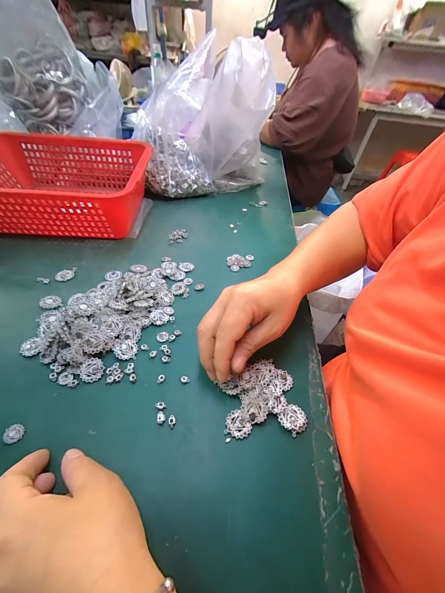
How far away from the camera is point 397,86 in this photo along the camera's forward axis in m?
1.764

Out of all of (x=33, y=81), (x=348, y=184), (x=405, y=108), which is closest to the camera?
(x=33, y=81)

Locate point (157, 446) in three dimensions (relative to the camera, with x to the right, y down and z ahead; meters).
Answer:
(-0.055, 0.127, 0.202)

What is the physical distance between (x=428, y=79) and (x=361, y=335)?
8.485 feet

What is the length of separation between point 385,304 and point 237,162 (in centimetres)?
47.3

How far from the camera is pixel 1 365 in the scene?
24.4 cm

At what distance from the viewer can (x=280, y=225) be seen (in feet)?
1.596

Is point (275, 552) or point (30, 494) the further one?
point (275, 552)

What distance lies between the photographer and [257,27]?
2.507 ft

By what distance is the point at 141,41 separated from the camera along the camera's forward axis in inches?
71.03

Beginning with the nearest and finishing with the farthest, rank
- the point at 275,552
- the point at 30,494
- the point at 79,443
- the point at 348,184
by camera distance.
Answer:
the point at 30,494
the point at 275,552
the point at 79,443
the point at 348,184

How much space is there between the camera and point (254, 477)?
19.5 cm

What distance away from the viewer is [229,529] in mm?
171

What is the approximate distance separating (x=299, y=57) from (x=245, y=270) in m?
0.942

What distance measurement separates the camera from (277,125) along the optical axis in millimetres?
812

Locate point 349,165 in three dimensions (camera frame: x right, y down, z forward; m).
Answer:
(0.547, -0.568, 1.030)

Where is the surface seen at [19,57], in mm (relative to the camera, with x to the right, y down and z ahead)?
(-430, -506, 504)

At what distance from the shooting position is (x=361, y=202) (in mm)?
301

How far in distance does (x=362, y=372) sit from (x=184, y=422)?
0.533 feet

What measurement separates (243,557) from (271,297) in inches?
7.35

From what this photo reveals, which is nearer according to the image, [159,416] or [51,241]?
[159,416]

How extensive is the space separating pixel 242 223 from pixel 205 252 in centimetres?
12.7

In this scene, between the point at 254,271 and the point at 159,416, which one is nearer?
the point at 159,416
